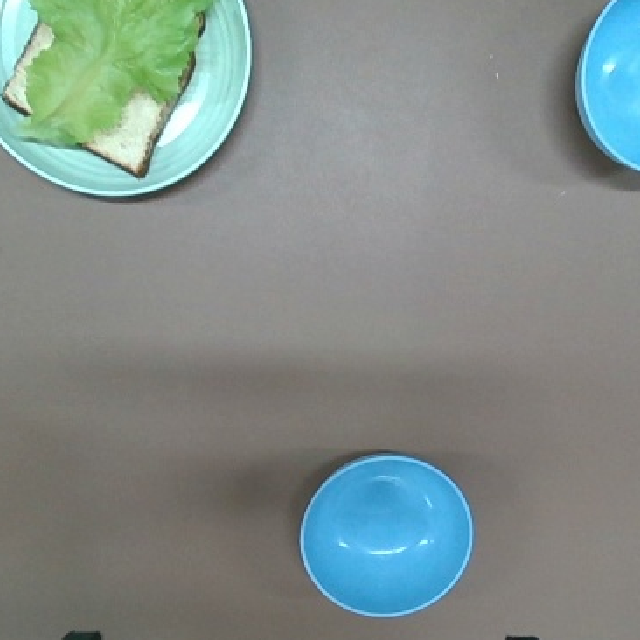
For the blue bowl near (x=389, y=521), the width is 14 cm.
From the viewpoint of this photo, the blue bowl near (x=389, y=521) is 57 cm away.
